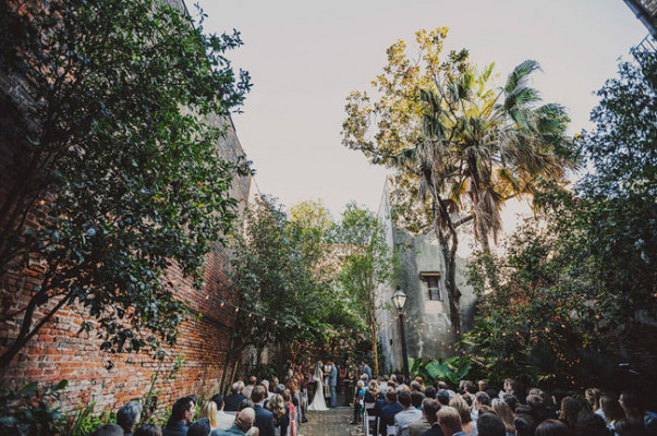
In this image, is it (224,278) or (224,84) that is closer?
(224,84)

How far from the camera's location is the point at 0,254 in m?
3.07

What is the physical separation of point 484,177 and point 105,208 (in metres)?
11.6

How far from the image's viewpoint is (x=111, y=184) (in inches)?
140

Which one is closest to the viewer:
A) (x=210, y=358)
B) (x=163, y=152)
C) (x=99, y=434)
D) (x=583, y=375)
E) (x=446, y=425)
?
(x=99, y=434)

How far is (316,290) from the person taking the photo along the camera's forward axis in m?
12.8

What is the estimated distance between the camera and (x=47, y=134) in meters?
3.33

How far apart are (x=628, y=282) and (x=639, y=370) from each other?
168 inches

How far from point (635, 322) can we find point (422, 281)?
10770mm

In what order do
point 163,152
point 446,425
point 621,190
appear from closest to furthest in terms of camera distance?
point 446,425 < point 163,152 < point 621,190

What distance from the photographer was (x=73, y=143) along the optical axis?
10.5 ft

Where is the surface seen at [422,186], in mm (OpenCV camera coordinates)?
(3363, -1115, 11922)

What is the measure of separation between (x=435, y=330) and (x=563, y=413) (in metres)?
12.1

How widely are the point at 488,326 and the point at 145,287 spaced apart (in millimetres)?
9558

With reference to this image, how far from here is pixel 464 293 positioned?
16250 millimetres

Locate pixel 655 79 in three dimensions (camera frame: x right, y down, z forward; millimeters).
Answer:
(4371, -1858, 4441)

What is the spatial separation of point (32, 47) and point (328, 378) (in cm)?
1677

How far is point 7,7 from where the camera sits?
2.78 metres

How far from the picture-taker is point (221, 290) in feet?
36.1

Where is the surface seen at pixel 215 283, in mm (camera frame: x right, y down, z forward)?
(-3569, 2076, 10461)

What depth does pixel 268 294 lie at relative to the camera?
1120 centimetres

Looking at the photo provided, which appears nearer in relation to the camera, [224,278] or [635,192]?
[635,192]

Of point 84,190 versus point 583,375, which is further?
point 583,375
